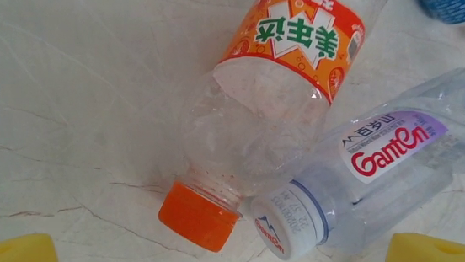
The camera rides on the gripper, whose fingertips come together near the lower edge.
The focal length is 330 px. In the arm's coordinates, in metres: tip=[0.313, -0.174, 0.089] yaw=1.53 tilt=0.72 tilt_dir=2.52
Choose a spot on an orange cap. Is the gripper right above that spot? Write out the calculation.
Orange cap: at (198, 216)
Where the gripper would land: (182, 231)
Error right in the picture ≈ 0.005 m
Error up in the picture ≈ 0.005 m
Picture right, in the arm's axes = (cos(yaw), sin(yaw)) = (cos(1.53), sin(1.53)) = (0.041, 0.999)
Picture up, in the arm's axes = (-sin(yaw), cos(yaw)) = (-0.999, 0.041)
Move = error right × picture right + error up × picture up = 0.005 × (0.041, 0.999) + 0.005 × (-0.999, 0.041) = (-0.005, 0.005) m
Goal = tip + move = (0.313, -0.174) + (-0.005, 0.005) = (0.308, -0.169) m
Length of the move = √((-0.005)² + 0.005²) = 0.007 m
Lined up (within 0.02 m)? 0.007 < 0.02, so yes
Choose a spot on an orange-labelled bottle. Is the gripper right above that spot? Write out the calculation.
Orange-labelled bottle: at (291, 66)
Where the gripper would land: (182, 231)
Error right in the picture ≈ 0.033 m
Error up in the picture ≈ 0.060 m
Picture right, in the arm's axes = (cos(yaw), sin(yaw)) = (cos(1.53), sin(1.53)) = (0.041, 0.999)
Picture up, in the arm's axes = (-sin(yaw), cos(yaw)) = (-0.999, 0.041)
Move = error right × picture right + error up × picture up = 0.033 × (0.041, 0.999) + 0.060 × (-0.999, 0.041) = (-0.059, 0.035) m
Goal = tip + move = (0.313, -0.174) + (-0.059, 0.035) = (0.254, -0.139) m
Length of the move = √((-0.059)² + 0.035²) = 0.069 m
Lined up (within 0.02 m)? 0.069 ≥ 0.02, so no
